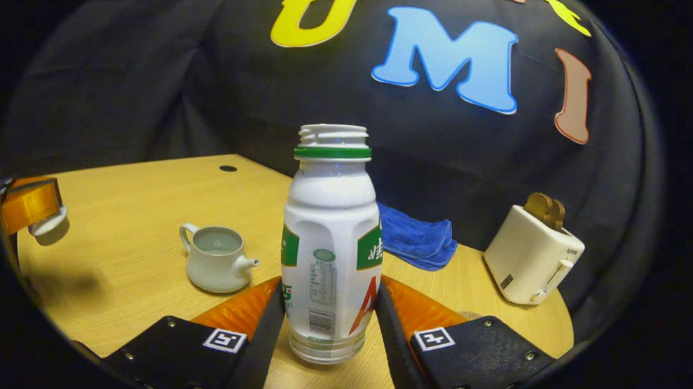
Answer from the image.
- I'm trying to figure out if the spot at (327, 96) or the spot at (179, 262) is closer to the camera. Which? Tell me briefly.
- The spot at (179, 262), it seems.
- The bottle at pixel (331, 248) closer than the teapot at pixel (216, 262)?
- yes
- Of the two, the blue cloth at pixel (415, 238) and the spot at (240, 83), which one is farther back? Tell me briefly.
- The spot at (240, 83), by depth.
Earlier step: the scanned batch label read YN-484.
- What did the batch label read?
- The batch label read YN-484.
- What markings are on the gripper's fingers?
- Each finger has a black-and-white square marker on it.
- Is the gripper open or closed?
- The gripper is partly open, with its fingers on either side of the white bottle.
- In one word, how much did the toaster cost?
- Unknown
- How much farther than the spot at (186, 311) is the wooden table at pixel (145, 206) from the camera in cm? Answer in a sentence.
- The wooden table at pixel (145, 206) is 13.5 centimetres farther back.
